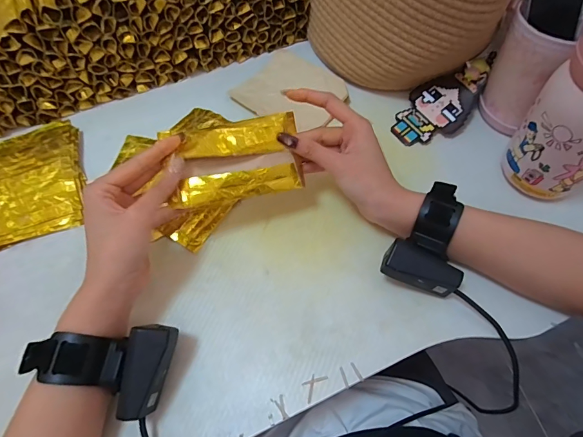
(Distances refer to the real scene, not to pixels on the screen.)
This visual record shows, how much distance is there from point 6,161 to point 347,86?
408 mm

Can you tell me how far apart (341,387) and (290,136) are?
0.763 ft

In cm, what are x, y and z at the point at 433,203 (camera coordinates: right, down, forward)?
(13.1, -1.4, 33.0)

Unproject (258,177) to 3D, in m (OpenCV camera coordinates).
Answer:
(-0.030, -0.038, 0.355)

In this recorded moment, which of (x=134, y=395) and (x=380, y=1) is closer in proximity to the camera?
(x=134, y=395)

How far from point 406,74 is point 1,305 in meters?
0.487

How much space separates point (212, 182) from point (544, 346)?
1.087 meters

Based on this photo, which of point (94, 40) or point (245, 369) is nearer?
point (245, 369)

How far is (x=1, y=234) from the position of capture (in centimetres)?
42.1

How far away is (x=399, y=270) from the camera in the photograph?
328mm

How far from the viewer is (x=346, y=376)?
327 millimetres

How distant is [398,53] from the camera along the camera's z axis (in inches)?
16.00

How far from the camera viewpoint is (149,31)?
0.459 meters

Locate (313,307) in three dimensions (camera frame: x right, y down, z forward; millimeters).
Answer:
(23, 87, 359)

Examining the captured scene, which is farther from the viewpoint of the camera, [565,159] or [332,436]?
[332,436]

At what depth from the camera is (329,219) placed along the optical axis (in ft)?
1.311

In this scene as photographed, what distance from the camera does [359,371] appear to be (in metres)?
0.327

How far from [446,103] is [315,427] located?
0.393m

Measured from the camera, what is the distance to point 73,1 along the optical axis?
0.412 meters

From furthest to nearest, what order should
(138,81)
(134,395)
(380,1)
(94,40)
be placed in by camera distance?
1. (138,81)
2. (94,40)
3. (380,1)
4. (134,395)

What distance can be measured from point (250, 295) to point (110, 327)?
0.391 ft

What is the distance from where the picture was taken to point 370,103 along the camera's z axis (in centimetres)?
46.8

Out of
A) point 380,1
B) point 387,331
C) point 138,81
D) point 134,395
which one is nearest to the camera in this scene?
point 134,395
